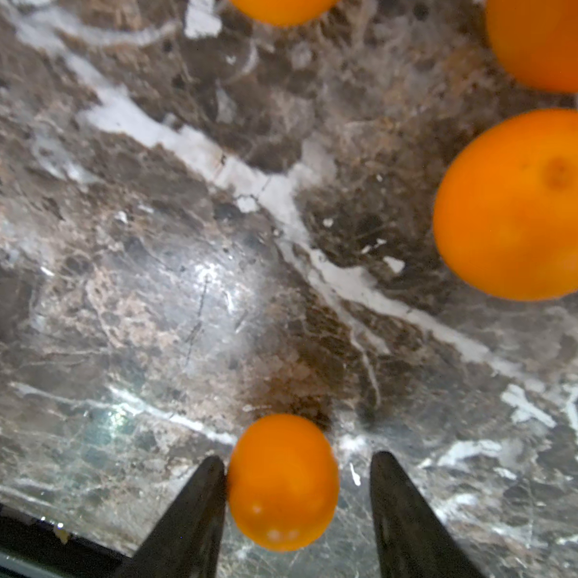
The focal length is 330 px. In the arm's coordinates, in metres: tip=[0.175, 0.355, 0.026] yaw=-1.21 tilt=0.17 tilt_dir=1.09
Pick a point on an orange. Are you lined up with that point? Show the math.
Orange: pixel (282, 493)
Spot straight below the gripper: (300, 472)
Gap right in the image: about -0.004 m
Gap up in the image: about 0.005 m, ignoring height (the point only appears below the landing spot because of the viewpoint)
Image right, in the arm's axes = (cos(yaw), sin(yaw)) = (cos(-1.21), sin(-1.21)) = (0.353, -0.936)
Image up, in the arm's axes = (-sin(yaw), cos(yaw)) = (0.936, 0.353)
Move = gap right * image right + gap up * image up = -0.004 * (0.353, -0.936) + 0.005 * (0.936, 0.353) = (0.003, 0.006) m
Goal = tip + move = (0.175, 0.355) + (0.003, 0.006) = (0.178, 0.361) m
Distance to move = sqrt(0.003^2 + 0.006^2) = 0.007 m
Lined up (within 0.02 m)? 0.007 < 0.02, so yes
